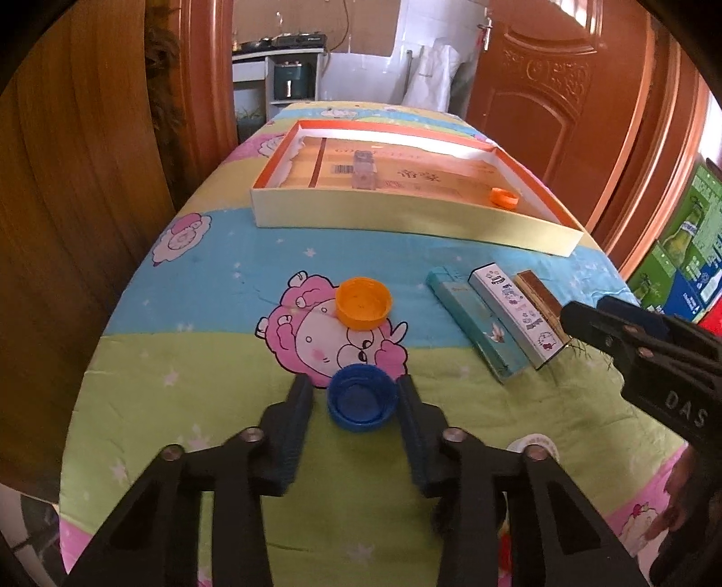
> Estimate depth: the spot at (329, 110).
0.515 meters
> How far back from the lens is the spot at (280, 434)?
0.079 meters
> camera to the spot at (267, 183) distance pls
0.209 meters
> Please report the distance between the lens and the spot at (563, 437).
0.112 meters
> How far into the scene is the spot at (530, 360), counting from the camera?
0.141 meters
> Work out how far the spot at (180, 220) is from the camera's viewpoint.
0.204 meters
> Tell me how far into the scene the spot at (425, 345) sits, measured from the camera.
0.146 meters
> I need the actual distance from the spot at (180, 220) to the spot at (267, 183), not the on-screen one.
0.087 meters
